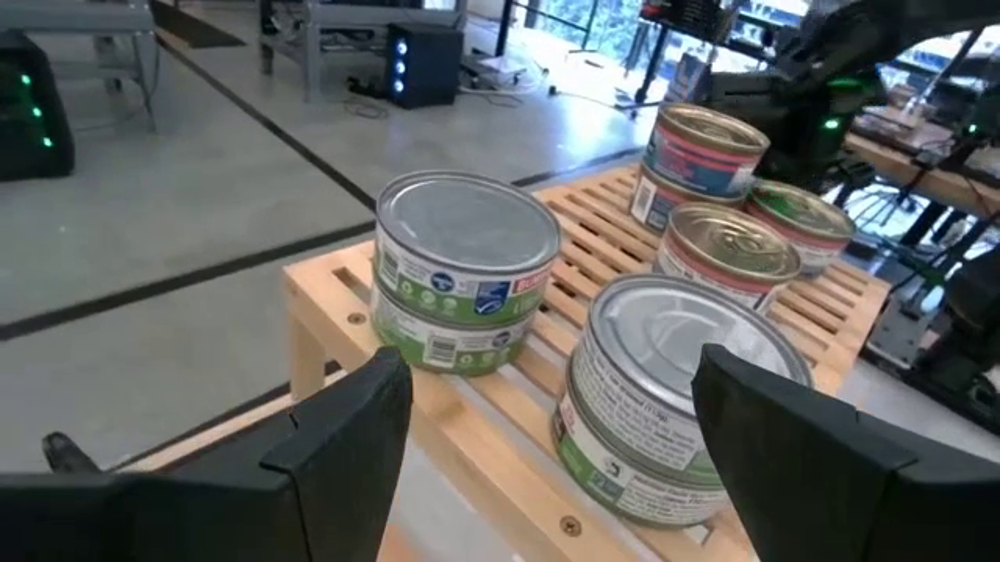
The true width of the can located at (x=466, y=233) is 0.08 metres.
